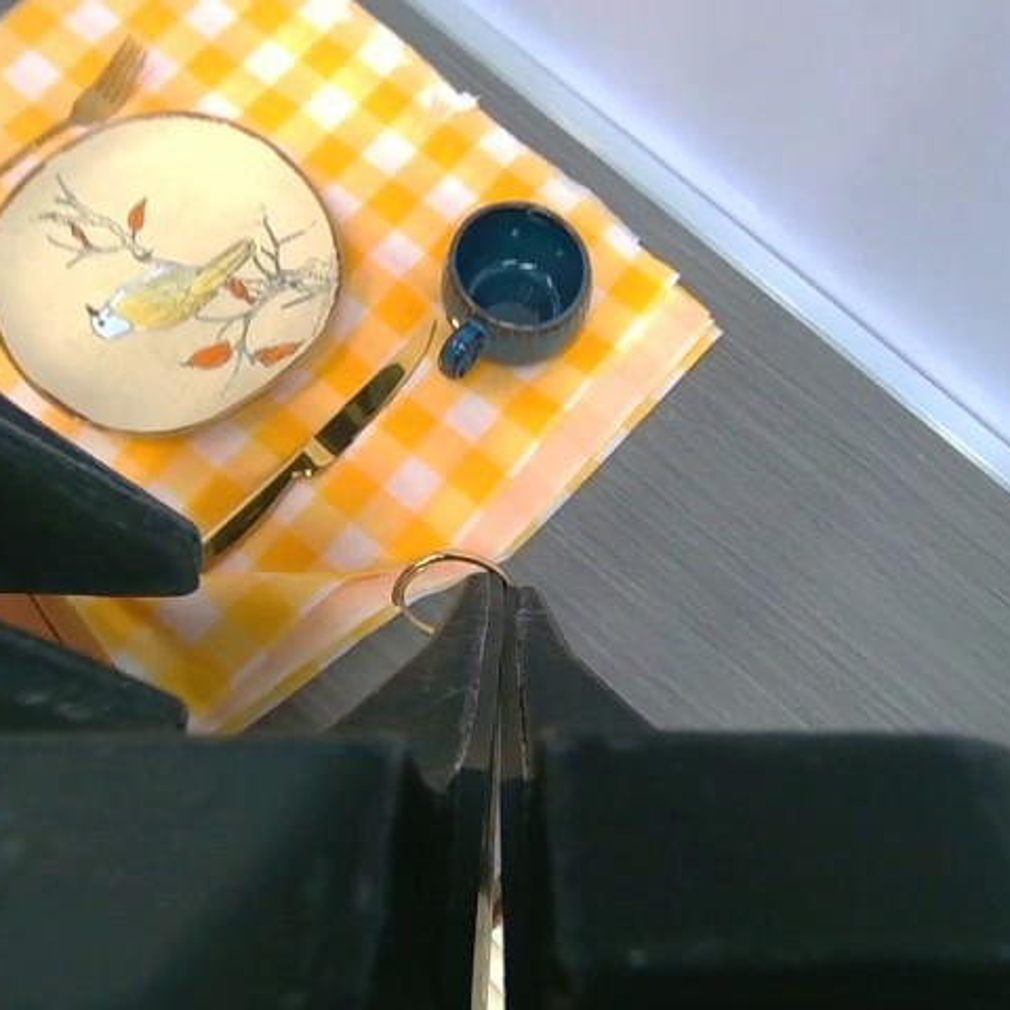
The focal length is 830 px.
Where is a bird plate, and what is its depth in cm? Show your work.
Pixel: (154, 261)
Endpoints: (22, 374), (298, 167)
Span in pixels = sqrt((298 - 22)^2 + (374 - 167)^2) = 345 px
Physical span: about 19.8 cm
Distance from the camera = focal length * physical span / span in pixels = 830 * 19.8 / 345 = 47.6 cm
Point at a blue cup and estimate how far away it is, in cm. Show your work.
Pixel: (514, 274)
Endpoints: (515, 364), (519, 202)
Span in pixels = sqrt((519 - 515)^2 + (364 - 202)^2) = 162 px
Physical span: about 8.9 cm
Distance from the camera = focal length * physical span / span in pixels = 830 * 8.9 / 162 = 45.6 cm
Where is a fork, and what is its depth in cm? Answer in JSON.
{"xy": [51, 129], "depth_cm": 50.3}
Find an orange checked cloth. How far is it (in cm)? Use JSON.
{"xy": [367, 129], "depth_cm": 52.1}
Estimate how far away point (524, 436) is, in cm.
48.6
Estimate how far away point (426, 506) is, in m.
0.473
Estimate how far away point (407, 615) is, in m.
0.457
